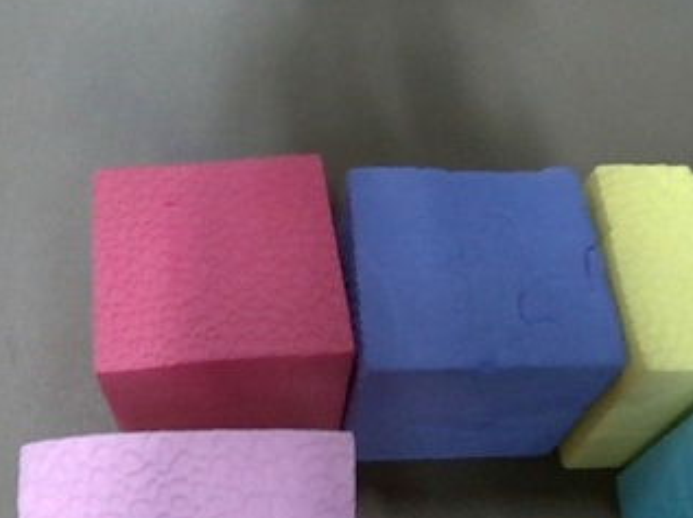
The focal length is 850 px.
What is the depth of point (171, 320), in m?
0.197
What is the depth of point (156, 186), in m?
0.217
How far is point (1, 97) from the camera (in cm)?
31.4
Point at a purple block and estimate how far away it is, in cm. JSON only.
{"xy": [486, 318], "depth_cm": 19.8}
